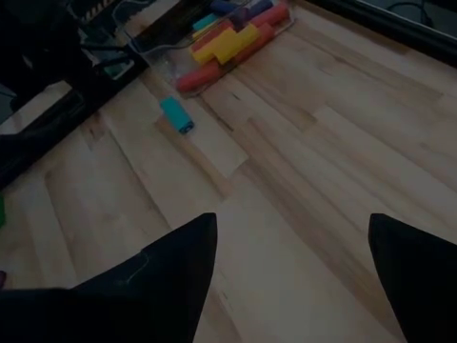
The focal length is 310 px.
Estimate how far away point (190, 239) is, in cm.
8.2
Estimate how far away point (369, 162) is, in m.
0.351
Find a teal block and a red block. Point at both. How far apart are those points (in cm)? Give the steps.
Teal block: at (180, 119), depth ≈ 46.0 cm
Red block: at (208, 74), depth ≈ 48.2 cm
Offset across the image ≈ 8.2 cm
Depth offset = 48.2 − 46.0 = 2.2 cm
Straight-line distance = √(offset across the image² + depth offset²) = √(8.2² + 2.2²) = 8.5 cm
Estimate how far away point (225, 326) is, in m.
0.318
